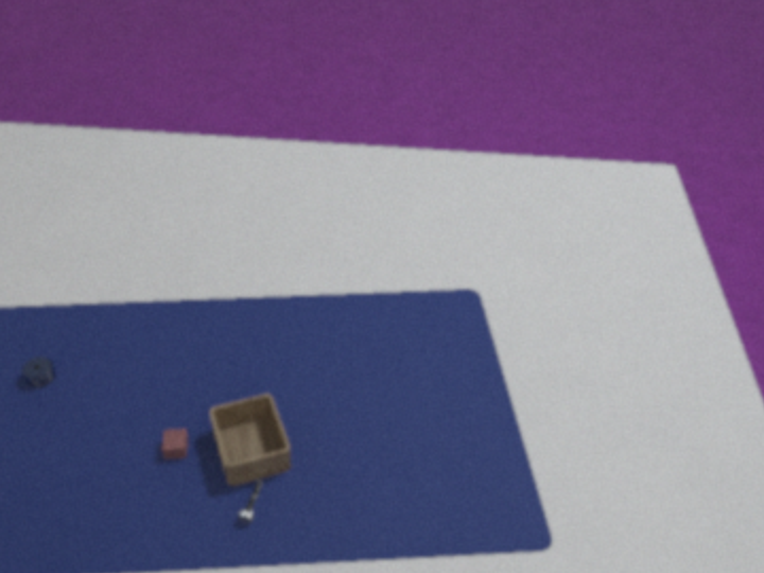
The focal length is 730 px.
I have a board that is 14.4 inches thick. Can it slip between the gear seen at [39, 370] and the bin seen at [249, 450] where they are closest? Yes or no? No
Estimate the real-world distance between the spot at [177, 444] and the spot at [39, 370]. ~7.7 inches
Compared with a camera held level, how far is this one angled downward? ~41 deg
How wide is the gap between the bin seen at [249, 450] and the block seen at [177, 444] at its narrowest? ~1.1 inches
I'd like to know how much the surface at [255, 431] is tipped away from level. ~0 deg
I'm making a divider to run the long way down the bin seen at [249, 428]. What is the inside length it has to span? ~2.8 inches
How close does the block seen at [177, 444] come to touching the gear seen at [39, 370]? ~6.3 inches
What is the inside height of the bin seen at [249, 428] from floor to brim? ~1.2 inches
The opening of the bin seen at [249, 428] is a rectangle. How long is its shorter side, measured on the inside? ~2.3 inches
